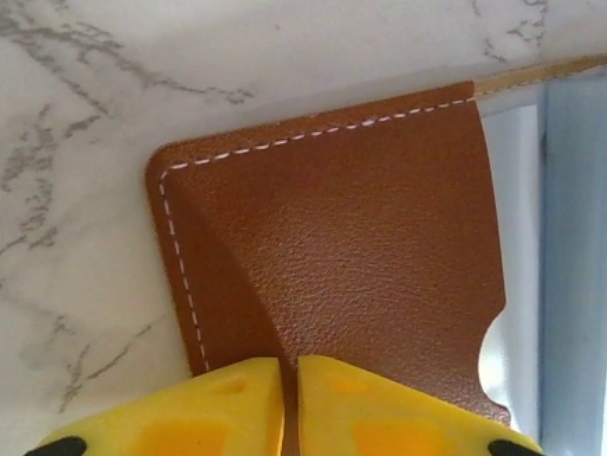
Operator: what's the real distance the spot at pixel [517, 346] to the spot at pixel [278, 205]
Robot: 6.7 cm.
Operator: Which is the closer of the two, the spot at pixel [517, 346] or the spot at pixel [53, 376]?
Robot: The spot at pixel [53, 376].
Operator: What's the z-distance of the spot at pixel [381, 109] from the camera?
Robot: 8.8 cm.
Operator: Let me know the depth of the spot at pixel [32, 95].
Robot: 6.6 cm.
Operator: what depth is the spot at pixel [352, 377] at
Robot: 8.2 cm.
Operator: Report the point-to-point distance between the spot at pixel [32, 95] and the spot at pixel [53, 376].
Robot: 4.0 cm.
